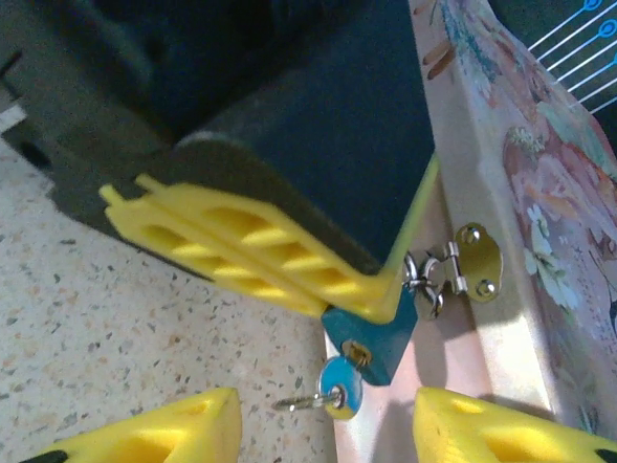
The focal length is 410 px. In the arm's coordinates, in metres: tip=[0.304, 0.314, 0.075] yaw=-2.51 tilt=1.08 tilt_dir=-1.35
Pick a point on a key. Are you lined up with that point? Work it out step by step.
Key: at (338, 392)
Where the gripper would land if it went straight down: (214, 428)
Gap right in the picture ~ 0.009 m
Gap up in the picture ~ 0.006 m
Picture right, in the arm's axes = (cos(yaw), sin(yaw)) = (cos(-2.51), sin(-2.51)) = (-0.807, -0.590)
Picture up, in the arm's axes = (-sin(yaw), cos(yaw)) = (0.590, -0.807)
Move = gap right * picture right + gap up * picture up = 0.009 * (-0.807, -0.590) + 0.006 * (0.590, -0.807) = (-0.004, -0.010) m
Goal = tip + move = (0.304, 0.314) + (-0.004, -0.010) = (0.300, 0.304) m
Length of the move = sqrt((-0.004)**2 + (-0.010)**2) = 0.011 m
Lined up (within 0.02 m)? 0.011 < 0.02, so yes
